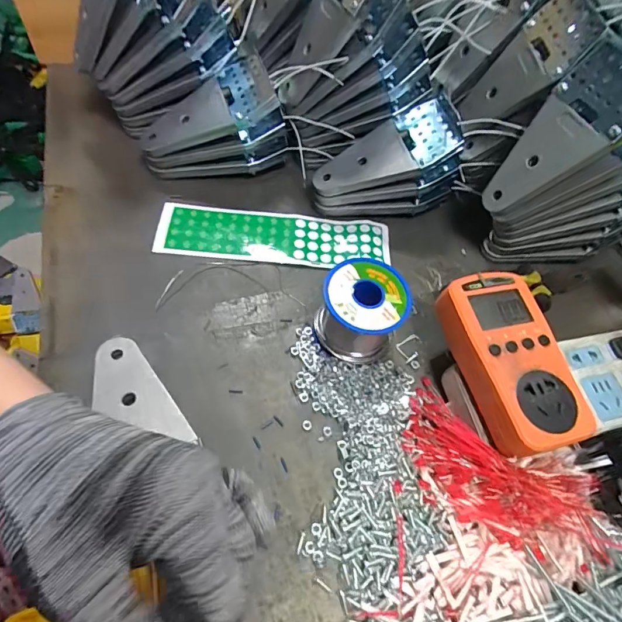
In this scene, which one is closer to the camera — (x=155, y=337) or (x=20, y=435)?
(x=20, y=435)

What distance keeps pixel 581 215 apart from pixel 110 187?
452mm

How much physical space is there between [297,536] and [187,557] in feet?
0.49

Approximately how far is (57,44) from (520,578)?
68.5cm

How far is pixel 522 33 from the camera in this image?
37.9 cm

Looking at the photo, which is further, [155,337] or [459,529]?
[155,337]

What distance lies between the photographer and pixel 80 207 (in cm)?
40.7

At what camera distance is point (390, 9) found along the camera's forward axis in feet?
1.19

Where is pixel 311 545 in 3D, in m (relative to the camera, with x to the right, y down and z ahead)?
(0.000, 0.154, 0.282)

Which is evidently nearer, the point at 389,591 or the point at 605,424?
the point at 389,591

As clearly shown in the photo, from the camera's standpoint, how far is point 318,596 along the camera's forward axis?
27.1cm

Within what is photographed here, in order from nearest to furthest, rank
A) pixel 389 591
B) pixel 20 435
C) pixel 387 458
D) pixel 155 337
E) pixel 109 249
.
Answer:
pixel 20 435
pixel 389 591
pixel 387 458
pixel 155 337
pixel 109 249

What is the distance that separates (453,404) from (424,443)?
41mm

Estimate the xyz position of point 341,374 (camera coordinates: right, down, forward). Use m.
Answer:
(0.024, 0.051, 0.344)

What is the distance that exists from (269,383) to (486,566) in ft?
0.63

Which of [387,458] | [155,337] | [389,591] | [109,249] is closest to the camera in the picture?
[389,591]

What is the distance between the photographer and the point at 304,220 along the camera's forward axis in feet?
1.41

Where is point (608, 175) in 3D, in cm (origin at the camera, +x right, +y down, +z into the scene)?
(23.6, -10.8, 33.9)

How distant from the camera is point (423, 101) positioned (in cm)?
42.7

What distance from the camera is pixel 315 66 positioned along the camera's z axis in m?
0.38

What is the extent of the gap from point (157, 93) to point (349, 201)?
22.3 centimetres

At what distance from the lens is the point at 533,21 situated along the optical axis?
37.2 centimetres

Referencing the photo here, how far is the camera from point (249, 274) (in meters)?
0.39
